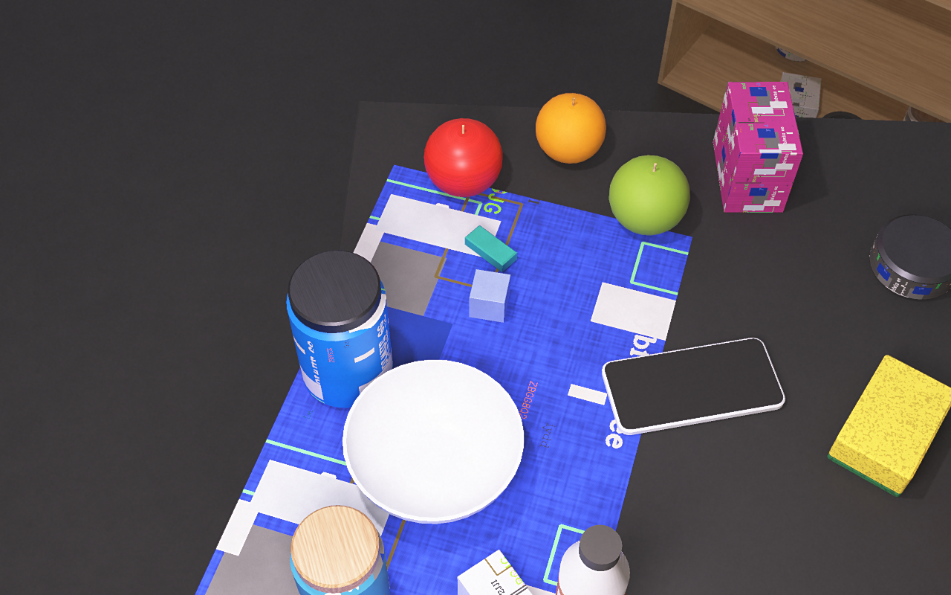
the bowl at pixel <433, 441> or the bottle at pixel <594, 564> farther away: The bowl
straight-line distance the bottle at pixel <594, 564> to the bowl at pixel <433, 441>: 26.5 centimetres
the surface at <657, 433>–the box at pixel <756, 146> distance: 30.0 centimetres
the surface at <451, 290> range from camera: 116.3 centimetres
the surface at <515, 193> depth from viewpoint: 123.5 centimetres
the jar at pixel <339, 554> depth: 89.1 centimetres
